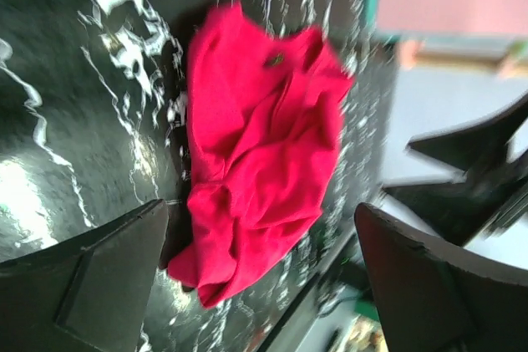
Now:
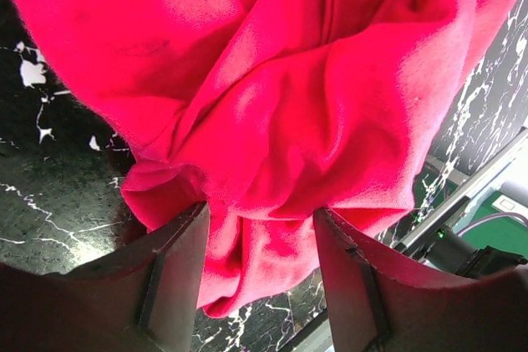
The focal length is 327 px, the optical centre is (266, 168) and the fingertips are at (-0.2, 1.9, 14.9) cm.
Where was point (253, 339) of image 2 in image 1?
[230, 340]
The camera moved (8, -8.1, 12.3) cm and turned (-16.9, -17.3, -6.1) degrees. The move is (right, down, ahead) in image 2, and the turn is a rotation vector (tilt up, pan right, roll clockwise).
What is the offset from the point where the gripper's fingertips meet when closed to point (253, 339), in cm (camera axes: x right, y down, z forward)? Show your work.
In image 1: (230, 340)
Lens distortion: small
Corrected for the turn = (230, 340) rotated by (16.9, 17.3, 6.1) degrees = (317, 232)
Disparity in y = 232 - 339 = -107 px
Pixels from centre = 232 - 168 = 64 px
Depth = (focal length * move down - pixels from centre * move ahead) / disparity = (327 * (-8.1) - 64 * 12.3) / (-107) = (-2648.7 - 787.2) / (-107) = -3435.9 / (-107) = 32.1 cm
Right of the camera ≈ -1.2 cm
Down from the camera ≈ 17.0 cm
From the fingertips = (right, down, depth) - fingertips = (-1.2, 17.0, 32.1) - (-0.2, 1.9, 14.9) = (-1.0, 15.1, 17.2) cm
Between the fingers? no
